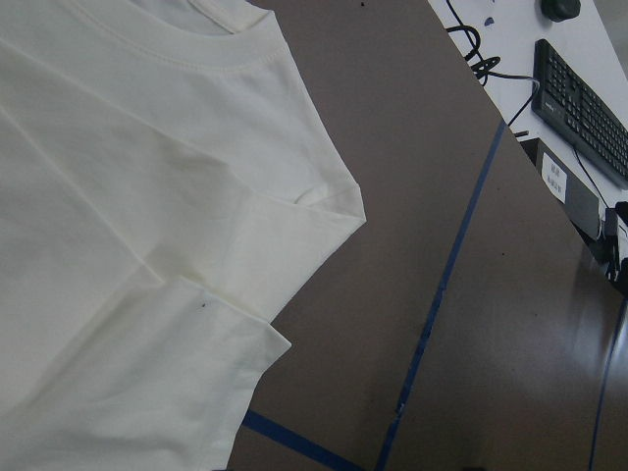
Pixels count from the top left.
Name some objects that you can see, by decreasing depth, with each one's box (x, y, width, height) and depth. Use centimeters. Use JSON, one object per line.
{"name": "black keyboard", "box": [532, 39, 96, 149], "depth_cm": 82.3}
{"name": "white t-shirt", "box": [0, 0, 364, 471], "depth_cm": 26.6}

